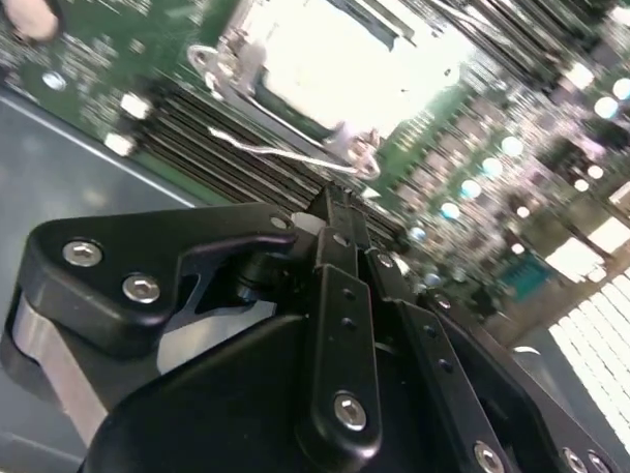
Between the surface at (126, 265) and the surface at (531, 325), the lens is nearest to the surface at (126, 265).
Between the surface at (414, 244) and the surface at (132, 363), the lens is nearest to the surface at (132, 363).
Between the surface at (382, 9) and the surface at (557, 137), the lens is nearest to the surface at (382, 9).
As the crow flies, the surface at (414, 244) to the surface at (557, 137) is 0.084 m.
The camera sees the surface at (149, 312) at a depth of 0.067 m.
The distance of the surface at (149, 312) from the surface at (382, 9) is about 0.154 m.
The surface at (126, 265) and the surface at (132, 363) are 0.017 m apart.
